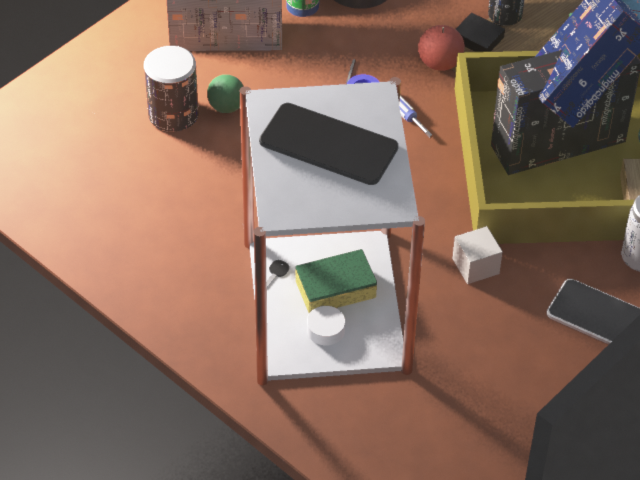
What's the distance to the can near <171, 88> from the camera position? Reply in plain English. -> Approximately 8.8 ft.
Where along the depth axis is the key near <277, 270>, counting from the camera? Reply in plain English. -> Maybe 8.5 ft.
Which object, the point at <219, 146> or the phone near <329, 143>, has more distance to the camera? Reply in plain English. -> It would be the point at <219, 146>.
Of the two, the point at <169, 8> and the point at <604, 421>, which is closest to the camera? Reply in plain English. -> It looks like the point at <604, 421> is nearer.
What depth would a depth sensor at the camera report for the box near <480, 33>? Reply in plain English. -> Around 9.4 ft.
